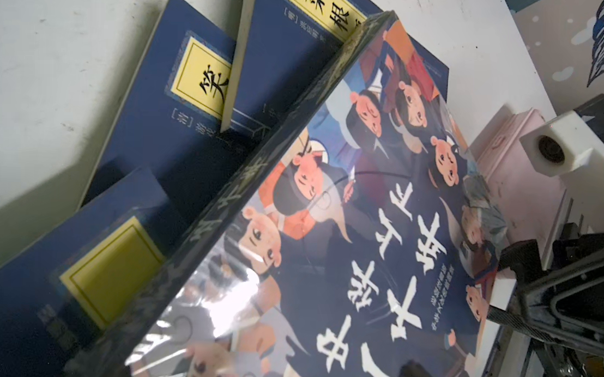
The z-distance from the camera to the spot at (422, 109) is 23.3 centimetres.
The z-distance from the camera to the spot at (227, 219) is 12.7 centimetres.
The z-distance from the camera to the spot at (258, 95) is 17.9 centimetres.
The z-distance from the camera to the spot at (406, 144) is 21.5 centimetres.
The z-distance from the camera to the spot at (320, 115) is 16.6 centimetres.
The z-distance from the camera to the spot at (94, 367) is 9.7 centimetres.
